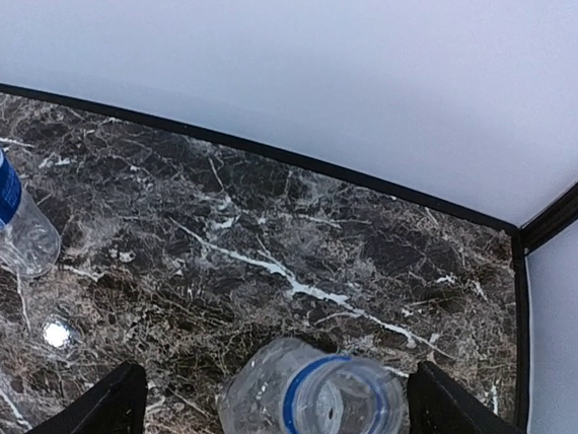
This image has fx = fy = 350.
Give the 3D distance separating pixel (151, 385) and pixel (11, 142).
14.4 inches
Which is nearest the camera out of pixel (151, 385) and pixel (359, 65)?
pixel (151, 385)
From this vantage point, how far off is pixel (106, 296)?
11.5 inches
